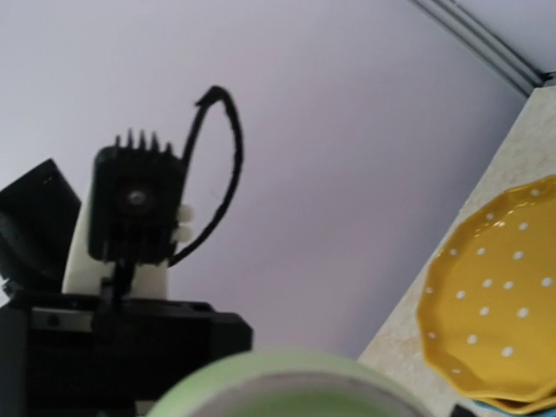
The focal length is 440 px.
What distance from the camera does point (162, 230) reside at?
0.594 feet

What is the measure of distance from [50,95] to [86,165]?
4.32 inches

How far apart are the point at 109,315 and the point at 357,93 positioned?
0.512 metres

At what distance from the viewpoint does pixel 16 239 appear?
23.7 centimetres

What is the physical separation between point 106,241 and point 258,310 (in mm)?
481

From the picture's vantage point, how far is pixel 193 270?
24.30 inches

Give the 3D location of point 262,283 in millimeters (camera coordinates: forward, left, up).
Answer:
(630, 16, -107)

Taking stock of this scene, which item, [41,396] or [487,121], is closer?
[41,396]

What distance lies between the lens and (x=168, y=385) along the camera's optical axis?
7.80 inches

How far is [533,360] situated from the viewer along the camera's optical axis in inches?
10.64

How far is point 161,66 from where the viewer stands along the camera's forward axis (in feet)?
1.888

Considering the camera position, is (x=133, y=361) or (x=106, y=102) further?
(x=106, y=102)

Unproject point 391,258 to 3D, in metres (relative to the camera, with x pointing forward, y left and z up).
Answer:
(0.646, -0.175, -0.074)

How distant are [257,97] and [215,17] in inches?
4.91

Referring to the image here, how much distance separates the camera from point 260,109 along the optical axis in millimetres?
598

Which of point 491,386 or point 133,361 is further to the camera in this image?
point 491,386

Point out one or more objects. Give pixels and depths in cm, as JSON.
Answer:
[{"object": "top plate", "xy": [495, 295], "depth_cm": 33.4}]

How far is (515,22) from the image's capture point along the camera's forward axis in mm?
534
